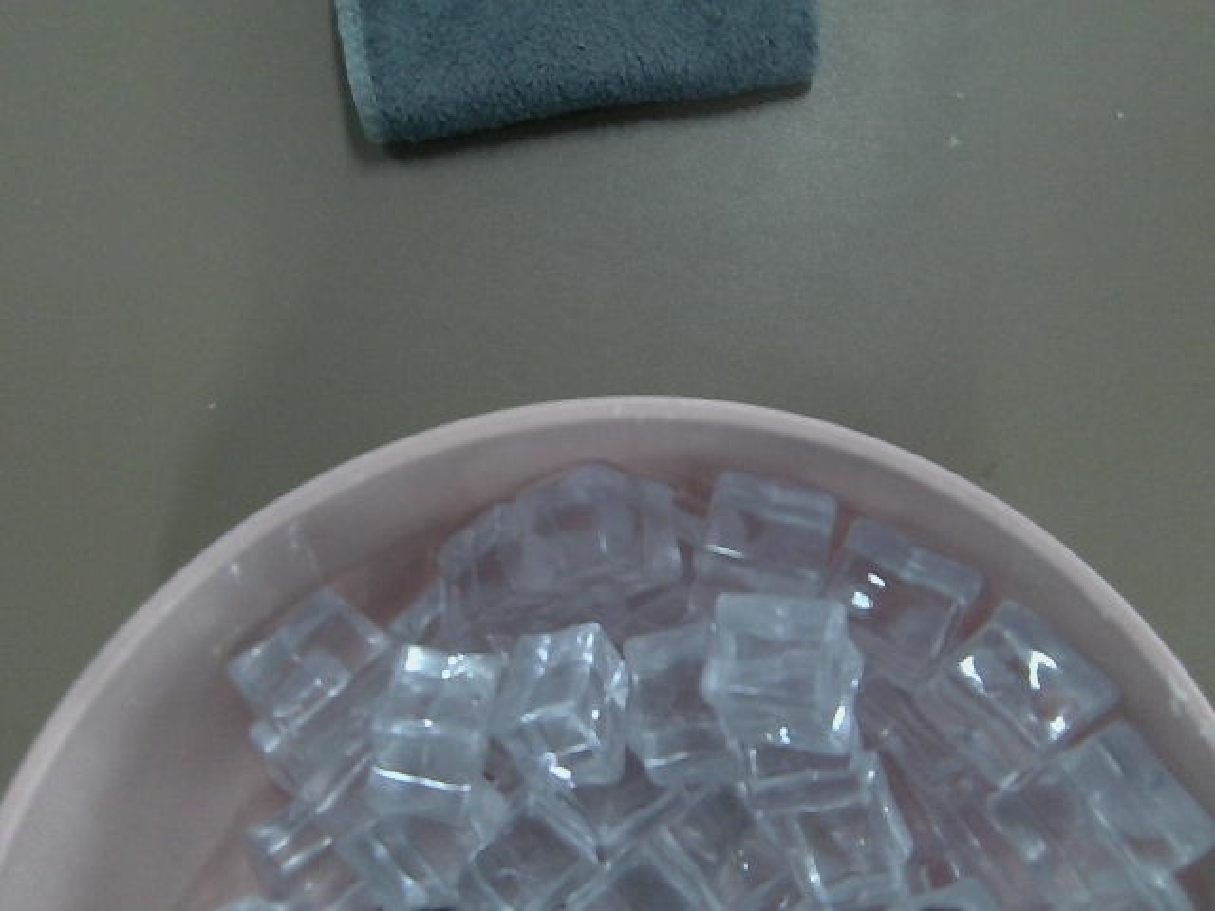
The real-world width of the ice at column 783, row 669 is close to 1.0 inches.
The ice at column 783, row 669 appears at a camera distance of 6.1 inches.
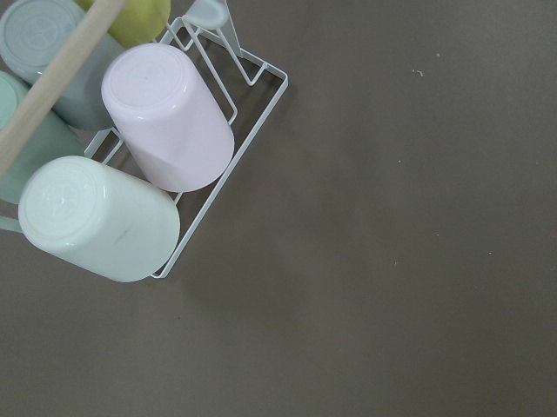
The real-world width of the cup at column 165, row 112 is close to 2.4 inches.
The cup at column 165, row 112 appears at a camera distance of 9.2 inches.
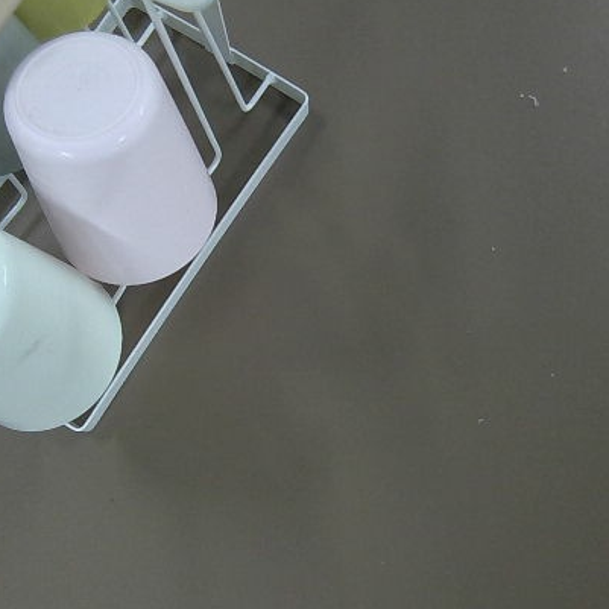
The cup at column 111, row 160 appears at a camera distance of 9.8 inches.
